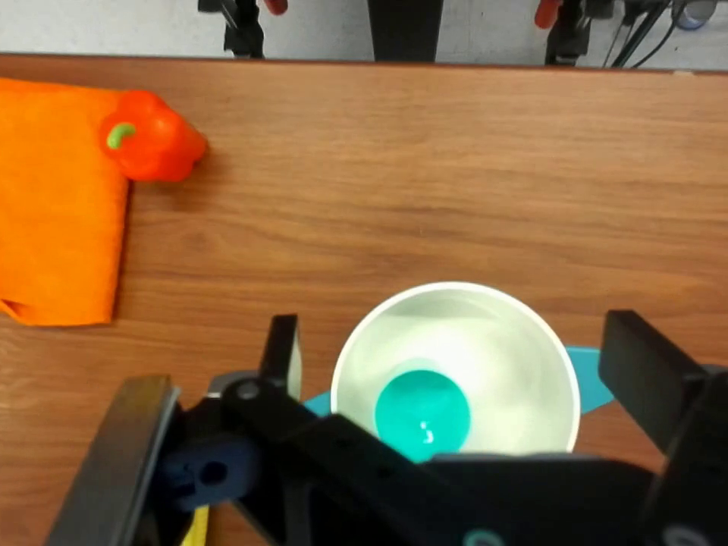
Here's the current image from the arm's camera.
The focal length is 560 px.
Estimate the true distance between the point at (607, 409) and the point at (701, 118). Roughly 18.6 cm in a straight line.
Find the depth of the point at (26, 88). About 36.9 cm.
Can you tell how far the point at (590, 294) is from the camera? Around 34.3 cm.
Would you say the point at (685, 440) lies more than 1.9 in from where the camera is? yes
